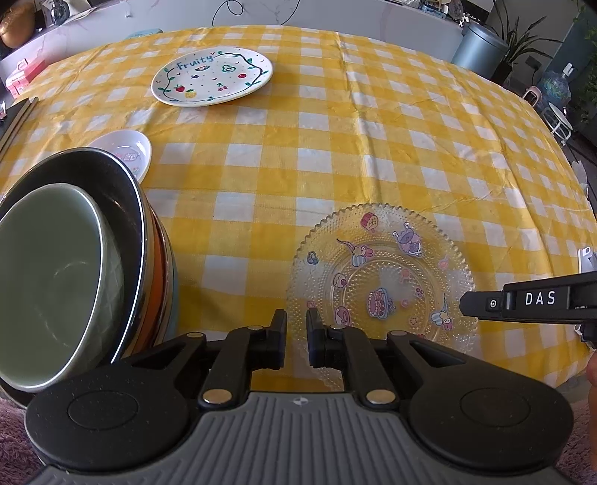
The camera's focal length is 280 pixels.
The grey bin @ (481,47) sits 90 cm from the camera.
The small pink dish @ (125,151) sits 22 cm from the camera.
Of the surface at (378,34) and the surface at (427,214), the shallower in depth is the surface at (427,214).
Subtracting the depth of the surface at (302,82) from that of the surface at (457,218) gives -6 cm.
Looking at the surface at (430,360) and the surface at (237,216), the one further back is the surface at (237,216).
